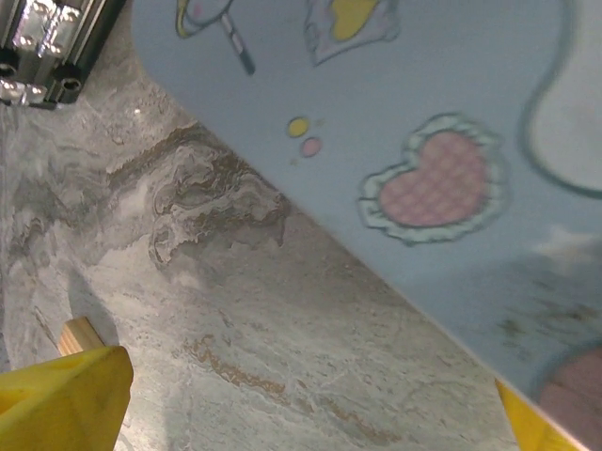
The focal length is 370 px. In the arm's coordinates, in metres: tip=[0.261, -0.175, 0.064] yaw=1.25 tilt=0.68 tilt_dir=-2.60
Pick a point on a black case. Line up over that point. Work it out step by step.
Black case: at (53, 39)
Where the gripper would land: (380, 313)
Offset right in the image ≈ -0.169 m
Offset up in the image ≈ 0.131 m
Image right, in the arm's axes = (cos(yaw), sin(yaw)) = (cos(1.25), sin(1.25)) = (0.315, 0.949)
Image up, in the arm's axes = (-sin(yaw), cos(yaw)) = (-0.949, 0.315)
Move = offset right × image right + offset up × image up = -0.169 × (0.315, 0.949) + 0.131 × (-0.949, 0.315) = (-0.178, -0.119) m
Goal = tip + move = (0.261, -0.175) + (-0.178, -0.119) = (0.083, -0.294) m
Distance to move = √((-0.178)² + (-0.119)²) = 0.214 m
Lined up already (within 0.02 m)? 0.214 ≥ 0.02, so no
